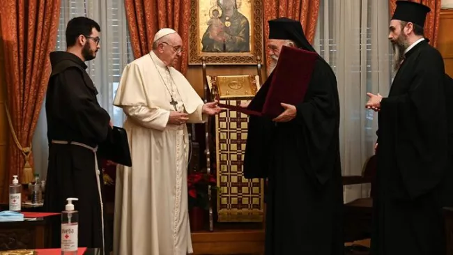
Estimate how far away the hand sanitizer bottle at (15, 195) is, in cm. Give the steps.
Edge pixels: (15, 174), (15, 211)
Real size ≈ 24.7 cm
Size in pixels = 211 - 174 = 37 px
Focal length ≈ 660 px
Distance from the camera = focal length · real size / size in pixels = 660 · 24.7 / 37 = 440.6 cm
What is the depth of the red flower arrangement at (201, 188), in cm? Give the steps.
Edge pixels: (202, 172), (202, 208)
Real size ≈ 35.3 cm
Size in pixels = 208 - 172 = 36 px
Distance from the camera = focal length · real size / size in pixels = 660 · 35.3 / 36 = 647.2 cm
